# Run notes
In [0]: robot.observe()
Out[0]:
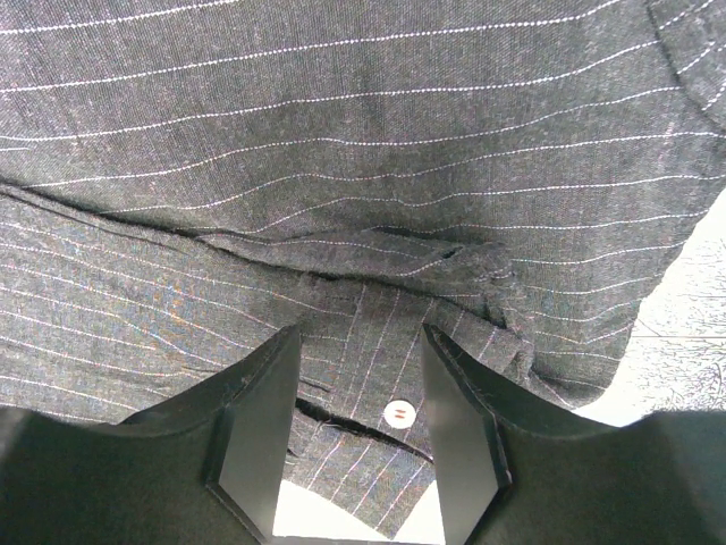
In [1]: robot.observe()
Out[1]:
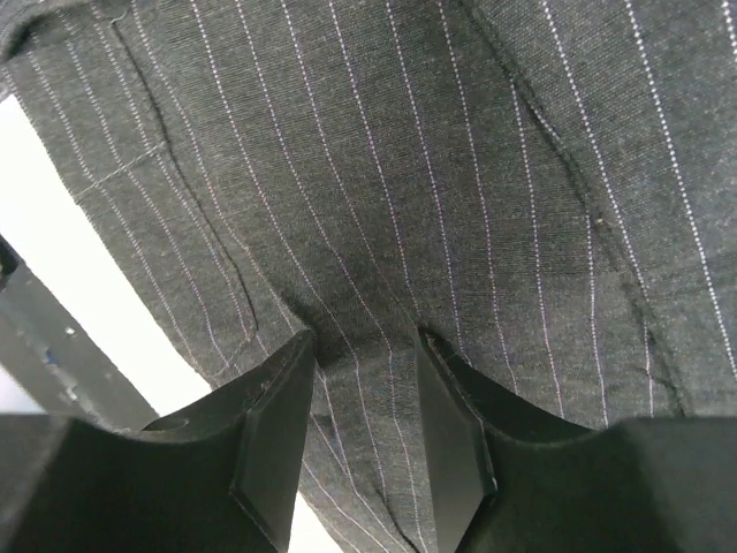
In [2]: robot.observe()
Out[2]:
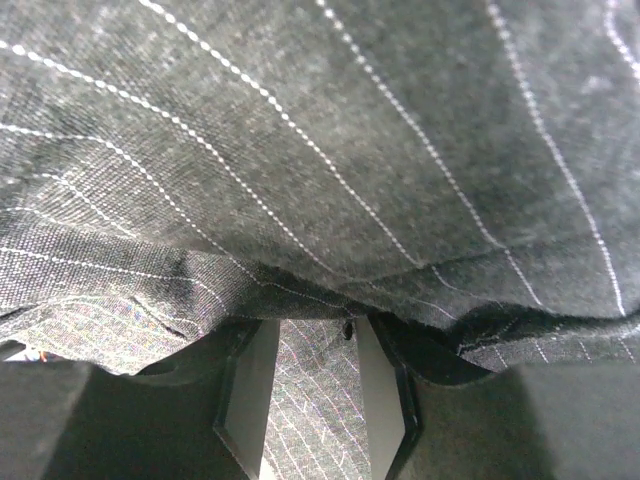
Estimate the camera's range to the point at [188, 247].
about 0.091 m
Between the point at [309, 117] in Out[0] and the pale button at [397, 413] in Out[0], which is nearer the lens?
the point at [309, 117] in Out[0]
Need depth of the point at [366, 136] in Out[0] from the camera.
about 0.116 m
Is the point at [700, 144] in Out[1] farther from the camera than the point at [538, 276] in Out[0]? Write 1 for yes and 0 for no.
0
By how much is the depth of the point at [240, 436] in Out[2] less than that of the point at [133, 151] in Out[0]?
0.040 m
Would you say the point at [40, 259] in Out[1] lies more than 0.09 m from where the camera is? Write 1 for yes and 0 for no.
1
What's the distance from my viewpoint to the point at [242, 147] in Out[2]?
about 0.069 m
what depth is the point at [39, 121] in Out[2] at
about 0.065 m
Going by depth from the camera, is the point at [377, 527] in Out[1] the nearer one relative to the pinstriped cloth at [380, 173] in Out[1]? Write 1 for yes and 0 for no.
0
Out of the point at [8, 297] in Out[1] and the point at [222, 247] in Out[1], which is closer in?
the point at [222, 247] in Out[1]
